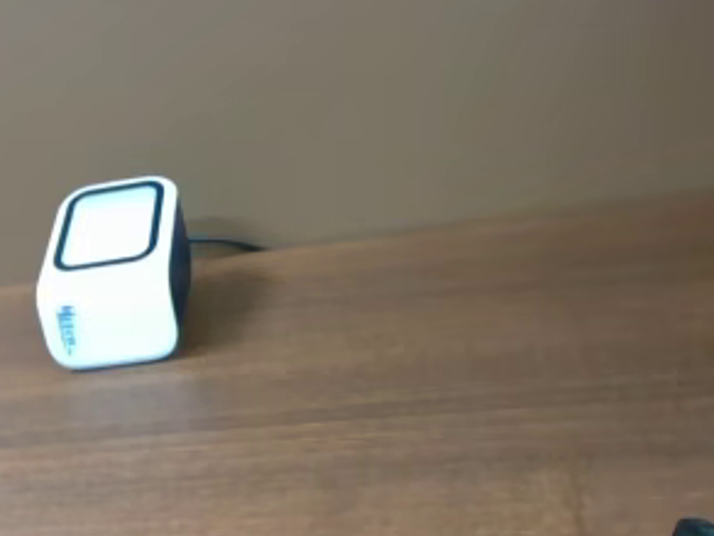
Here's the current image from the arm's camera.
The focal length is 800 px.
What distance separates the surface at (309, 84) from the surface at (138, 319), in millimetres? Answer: 218
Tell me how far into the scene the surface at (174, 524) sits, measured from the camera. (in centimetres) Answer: 37.0
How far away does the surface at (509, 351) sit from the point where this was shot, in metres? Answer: 0.468
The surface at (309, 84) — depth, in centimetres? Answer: 58.6
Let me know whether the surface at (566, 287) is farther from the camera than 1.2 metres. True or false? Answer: false
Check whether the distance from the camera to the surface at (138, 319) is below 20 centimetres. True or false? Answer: false
